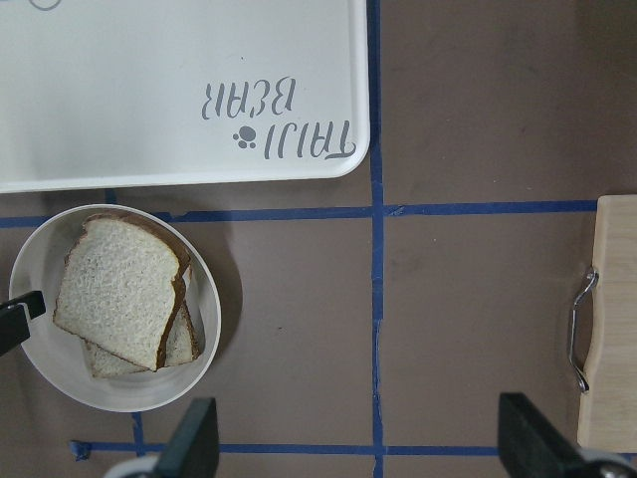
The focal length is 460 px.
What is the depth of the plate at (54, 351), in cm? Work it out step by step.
Real size: about 19.6 cm
Edges: (92, 205), (142, 411)
Size in the image = sqrt((142 - 92)^2 + (411 - 205)^2) = 212 px
Depth = focal length * real size / size in the image = 460 * 19.6 / 212 = 42.5 cm
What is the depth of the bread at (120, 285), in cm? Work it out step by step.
Real size: about 10.9 cm
Edges: (65, 269), (181, 303)
Size in the image = sqrt((181 - 65)^2 + (303 - 269)^2) = 121 px
Depth = focal length * real size / size in the image = 460 * 10.9 / 121 = 41.4 cm
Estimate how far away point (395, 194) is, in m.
0.406
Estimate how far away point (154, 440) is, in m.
0.473
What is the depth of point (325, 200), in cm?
41.2
